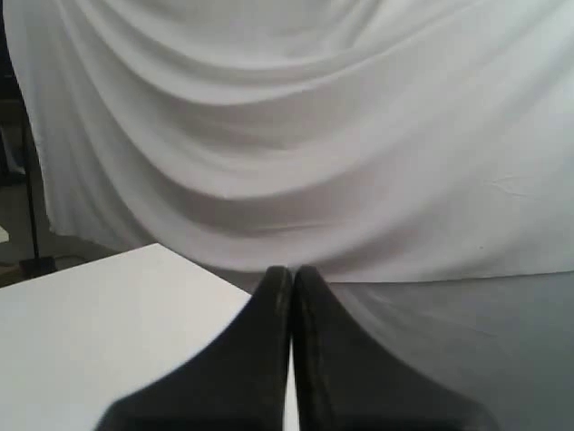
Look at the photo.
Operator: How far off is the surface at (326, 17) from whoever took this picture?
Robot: 109.6 centimeters
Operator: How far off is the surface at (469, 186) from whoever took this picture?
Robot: 105.9 centimeters
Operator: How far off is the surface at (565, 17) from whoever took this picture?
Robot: 87.2 centimeters
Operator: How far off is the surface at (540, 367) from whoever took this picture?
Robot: 115.2 centimeters
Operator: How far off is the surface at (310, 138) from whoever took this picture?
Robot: 123.3 centimeters
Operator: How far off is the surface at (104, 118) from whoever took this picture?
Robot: 145.2 centimeters
